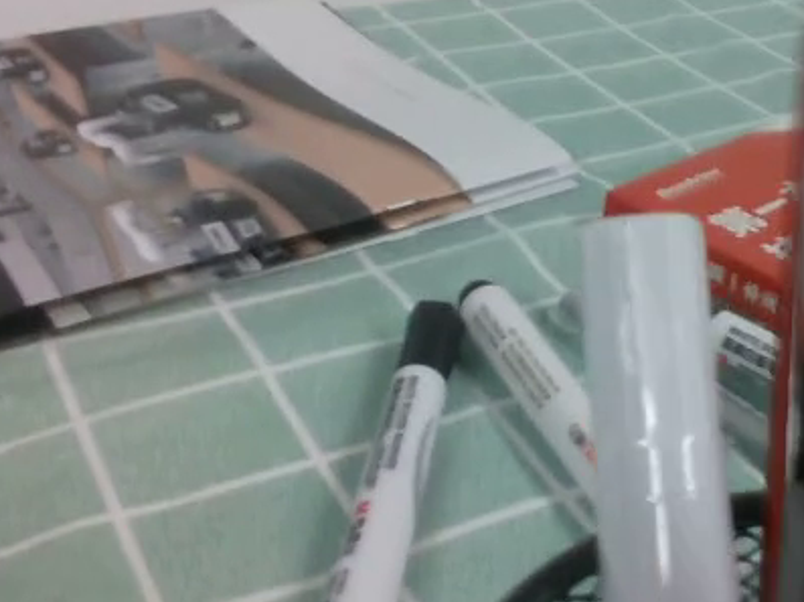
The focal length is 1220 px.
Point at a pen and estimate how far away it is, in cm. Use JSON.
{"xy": [509, 339], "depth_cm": 33.9}
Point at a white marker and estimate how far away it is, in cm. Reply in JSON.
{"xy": [671, 592], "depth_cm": 12.5}
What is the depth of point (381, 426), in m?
0.307
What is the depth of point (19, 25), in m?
0.539
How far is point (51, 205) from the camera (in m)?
0.393
